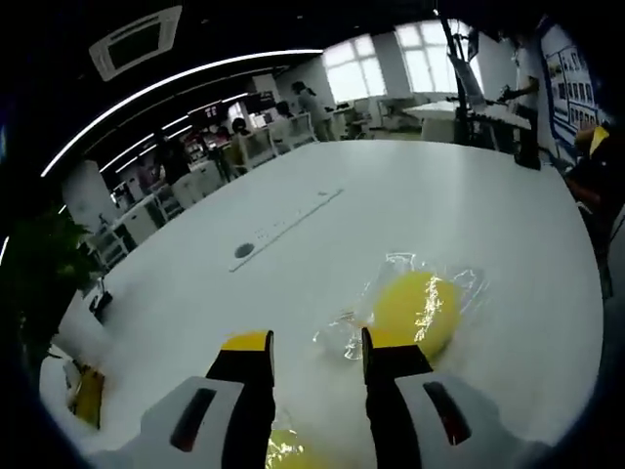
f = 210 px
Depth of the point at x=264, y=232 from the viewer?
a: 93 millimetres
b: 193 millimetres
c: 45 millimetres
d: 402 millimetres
d
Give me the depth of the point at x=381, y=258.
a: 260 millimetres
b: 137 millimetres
a
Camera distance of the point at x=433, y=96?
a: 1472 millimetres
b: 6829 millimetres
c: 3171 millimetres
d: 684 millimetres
c
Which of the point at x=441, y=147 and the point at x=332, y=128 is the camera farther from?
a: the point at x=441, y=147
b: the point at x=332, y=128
b
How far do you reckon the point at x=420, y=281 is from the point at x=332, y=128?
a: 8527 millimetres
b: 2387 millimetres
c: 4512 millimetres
c
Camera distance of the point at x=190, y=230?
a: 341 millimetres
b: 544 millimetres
b
